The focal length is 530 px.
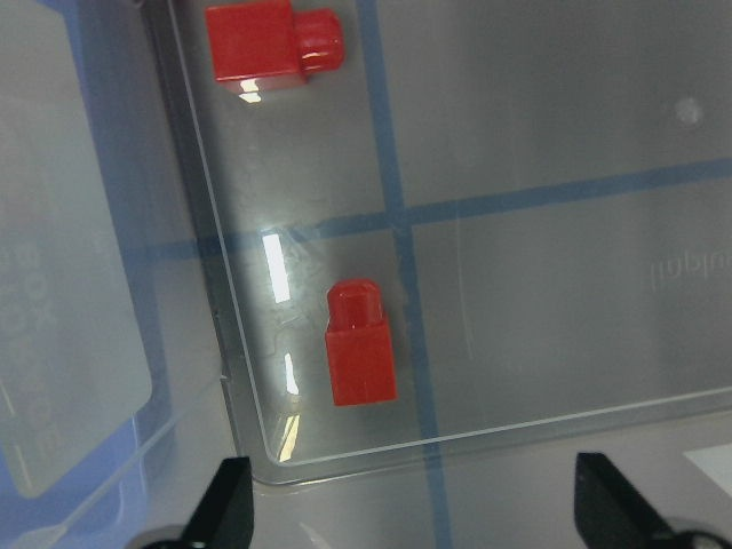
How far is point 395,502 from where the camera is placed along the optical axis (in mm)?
305

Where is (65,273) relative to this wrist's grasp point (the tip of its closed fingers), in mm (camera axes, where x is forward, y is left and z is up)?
(15, 113, 58)

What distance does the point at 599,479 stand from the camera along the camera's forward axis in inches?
5.09

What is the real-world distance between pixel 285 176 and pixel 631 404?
22.8 cm

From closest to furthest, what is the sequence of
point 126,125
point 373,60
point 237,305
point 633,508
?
1. point 633,508
2. point 126,125
3. point 373,60
4. point 237,305

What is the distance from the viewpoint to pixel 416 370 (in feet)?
0.957

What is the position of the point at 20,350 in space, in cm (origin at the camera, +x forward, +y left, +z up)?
(15.1, 9.9, -2.1)

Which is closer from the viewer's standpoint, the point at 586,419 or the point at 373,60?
the point at 373,60

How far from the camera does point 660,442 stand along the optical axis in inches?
11.89

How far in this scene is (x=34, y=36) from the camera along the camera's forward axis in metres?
0.177

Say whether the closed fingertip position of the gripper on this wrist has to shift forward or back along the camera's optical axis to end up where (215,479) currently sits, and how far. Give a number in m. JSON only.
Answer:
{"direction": "back", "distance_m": 0.028}

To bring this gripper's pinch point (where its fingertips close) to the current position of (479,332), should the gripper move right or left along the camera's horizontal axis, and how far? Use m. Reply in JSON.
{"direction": "right", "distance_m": 0.048}

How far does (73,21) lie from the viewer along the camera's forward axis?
20.1cm

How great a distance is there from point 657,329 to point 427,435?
139mm

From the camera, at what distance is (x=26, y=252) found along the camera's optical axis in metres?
0.159

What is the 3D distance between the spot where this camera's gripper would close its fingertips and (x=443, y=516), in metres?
0.171

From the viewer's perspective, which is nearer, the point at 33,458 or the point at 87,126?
the point at 33,458

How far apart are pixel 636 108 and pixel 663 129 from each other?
18 millimetres

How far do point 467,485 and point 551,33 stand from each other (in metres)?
0.246

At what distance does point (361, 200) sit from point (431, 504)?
0.178 m

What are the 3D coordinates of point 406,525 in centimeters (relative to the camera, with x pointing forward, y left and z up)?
(30.7, -2.2, -14.4)

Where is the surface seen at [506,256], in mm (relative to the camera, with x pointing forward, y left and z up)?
(282, -73, 11)

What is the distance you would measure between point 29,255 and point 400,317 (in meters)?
0.177

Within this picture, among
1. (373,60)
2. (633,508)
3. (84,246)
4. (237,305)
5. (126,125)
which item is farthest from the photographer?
(237,305)

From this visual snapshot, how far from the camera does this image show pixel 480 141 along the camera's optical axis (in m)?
0.271

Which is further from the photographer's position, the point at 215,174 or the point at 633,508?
the point at 215,174

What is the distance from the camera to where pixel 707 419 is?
0.300m
